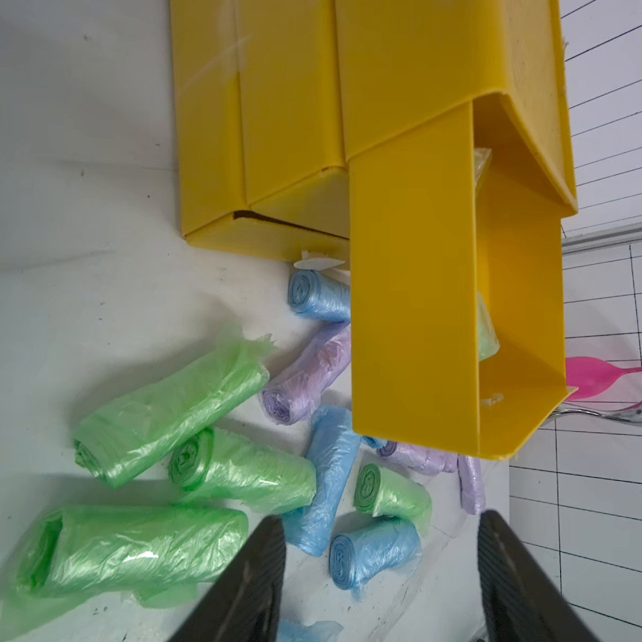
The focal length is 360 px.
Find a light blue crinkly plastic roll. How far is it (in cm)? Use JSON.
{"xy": [375, 549], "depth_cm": 34.4}
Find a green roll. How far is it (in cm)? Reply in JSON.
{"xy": [222, 466], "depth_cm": 22.4}
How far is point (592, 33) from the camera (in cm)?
44.6
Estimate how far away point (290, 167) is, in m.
0.179
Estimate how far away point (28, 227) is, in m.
0.187
